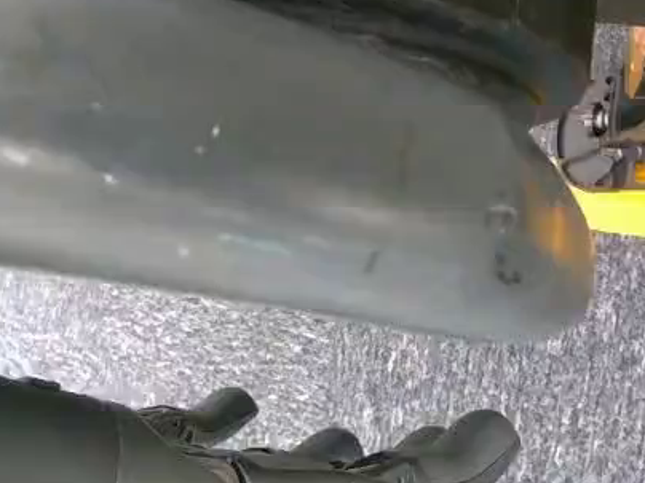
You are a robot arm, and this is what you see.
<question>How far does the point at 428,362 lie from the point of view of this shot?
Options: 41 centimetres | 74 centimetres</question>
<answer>41 centimetres</answer>
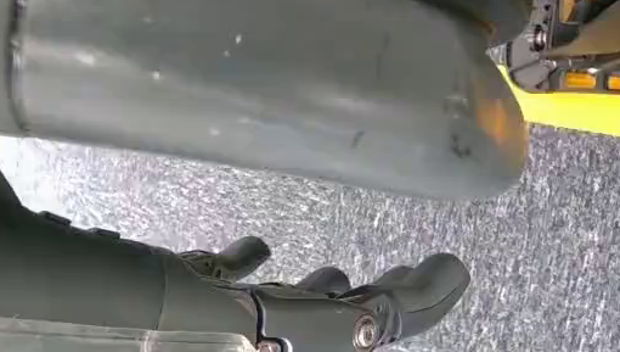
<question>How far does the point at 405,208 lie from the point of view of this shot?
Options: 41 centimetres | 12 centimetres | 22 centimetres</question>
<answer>41 centimetres</answer>
